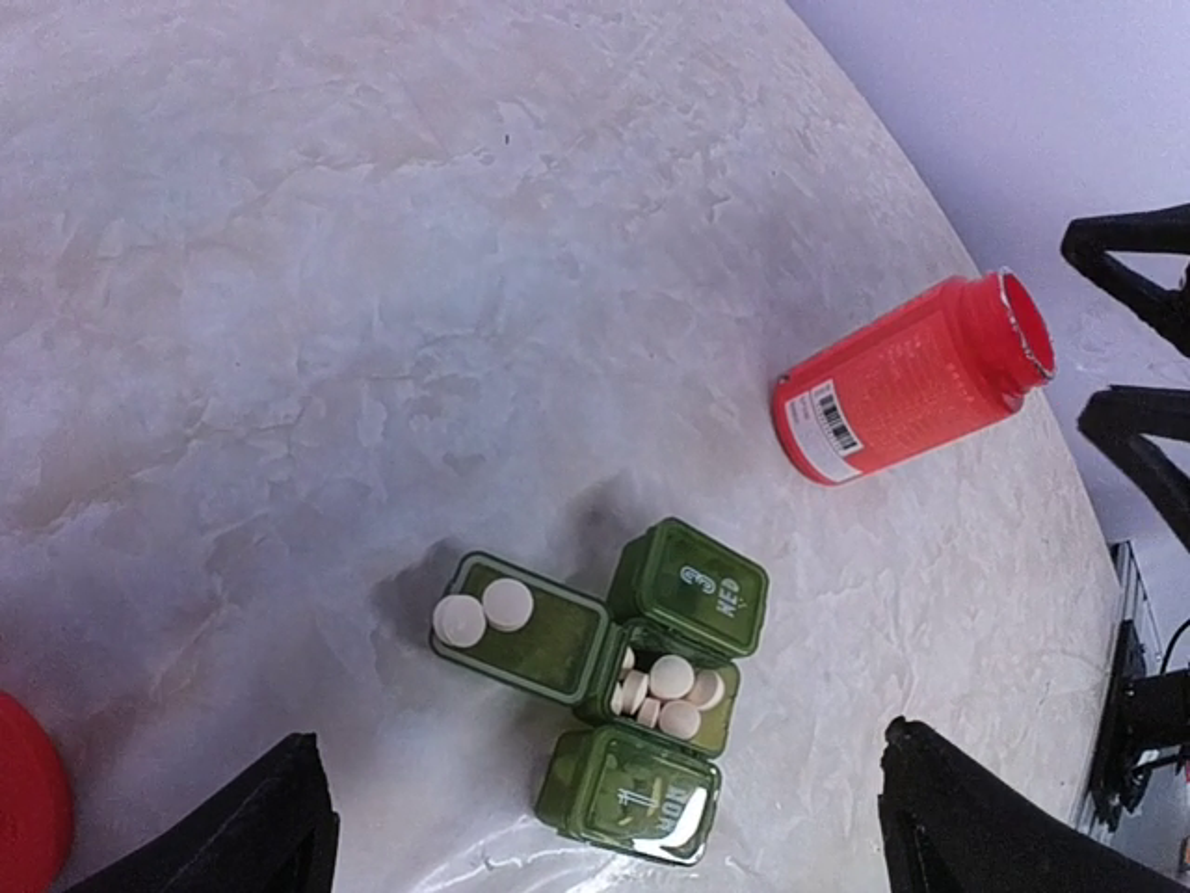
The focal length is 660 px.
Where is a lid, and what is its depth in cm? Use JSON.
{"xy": [646, 799], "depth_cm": 14.1}
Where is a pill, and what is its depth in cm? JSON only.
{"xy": [460, 624], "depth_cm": 14.5}
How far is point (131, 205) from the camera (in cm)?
14.3
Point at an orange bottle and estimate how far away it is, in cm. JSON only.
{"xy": [949, 363], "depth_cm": 18.8}
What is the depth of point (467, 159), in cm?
21.3
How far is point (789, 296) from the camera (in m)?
0.289
